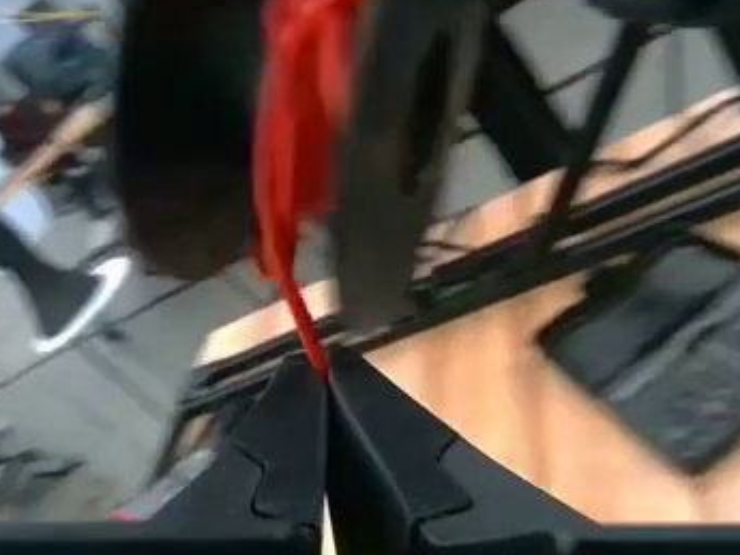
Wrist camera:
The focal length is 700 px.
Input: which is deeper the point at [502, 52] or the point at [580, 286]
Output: point at [502, 52]
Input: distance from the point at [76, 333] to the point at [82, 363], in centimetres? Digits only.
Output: 192.8
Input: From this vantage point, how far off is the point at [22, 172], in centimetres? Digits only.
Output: 297.9
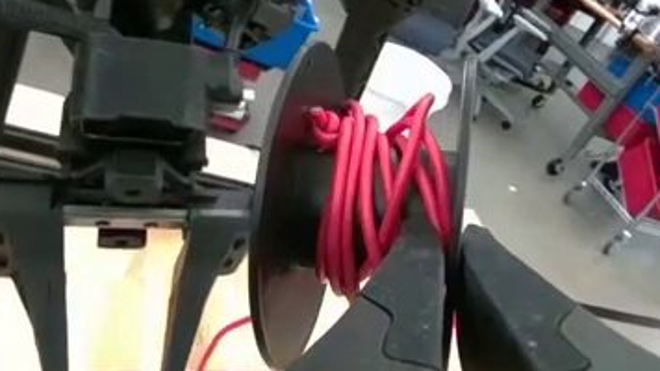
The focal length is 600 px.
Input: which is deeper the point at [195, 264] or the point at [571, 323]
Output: point at [195, 264]
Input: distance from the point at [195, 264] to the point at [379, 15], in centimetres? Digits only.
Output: 38.7
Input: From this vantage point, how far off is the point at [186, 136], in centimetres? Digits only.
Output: 25.3
